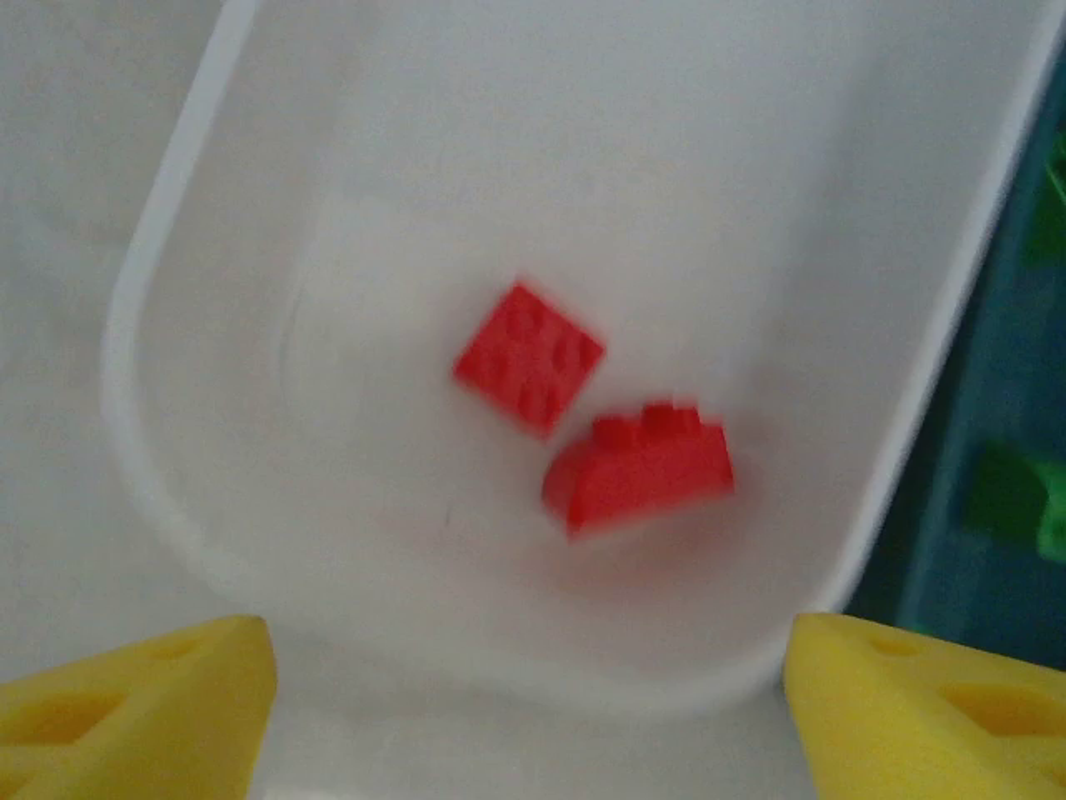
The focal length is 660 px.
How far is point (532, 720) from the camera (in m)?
0.203
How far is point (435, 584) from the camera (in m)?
0.195
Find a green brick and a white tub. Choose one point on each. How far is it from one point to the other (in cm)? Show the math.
Green brick: pixel (1016, 500), depth ≈ 20.8 cm
White tub: pixel (167, 234), depth ≈ 12.1 cm
Difference in the image plane ≈ 23.3 cm
Depth difference = 20.8 - 12.1 = 8.7 cm
Total distance = √(difference in the image plane² + depth difference²) = √(23.3² + 8.7²) = 24.9 cm
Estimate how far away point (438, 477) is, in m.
0.193
